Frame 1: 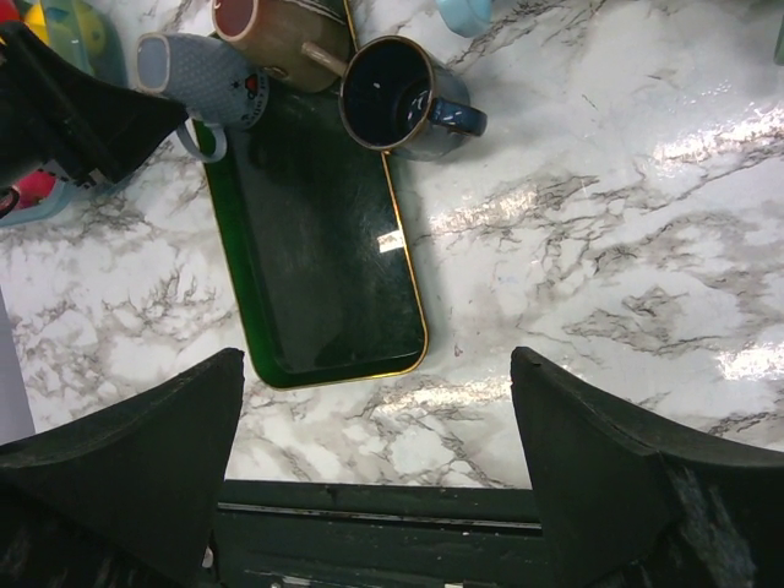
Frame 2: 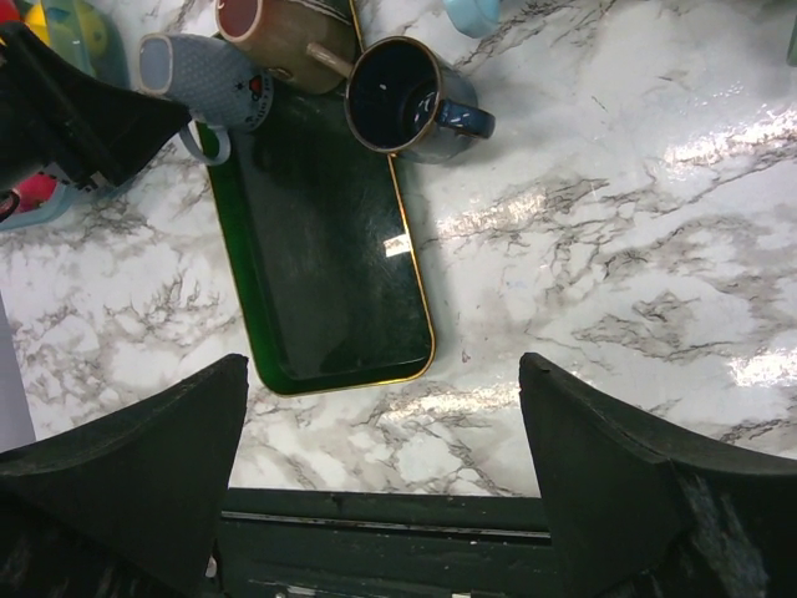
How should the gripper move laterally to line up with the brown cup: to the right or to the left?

left

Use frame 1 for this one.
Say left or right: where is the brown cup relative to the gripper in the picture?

left

